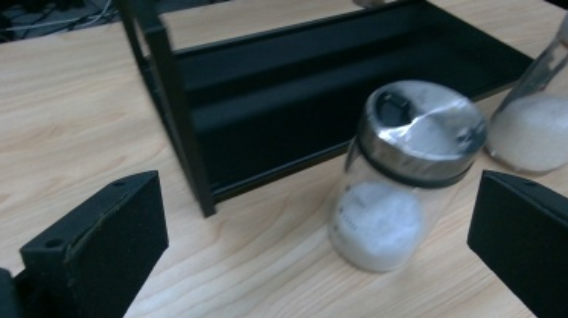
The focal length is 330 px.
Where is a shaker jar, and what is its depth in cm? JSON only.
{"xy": [396, 159], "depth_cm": 15.3}
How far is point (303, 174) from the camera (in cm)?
25.4
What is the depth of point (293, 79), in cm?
32.7
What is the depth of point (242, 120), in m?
0.283
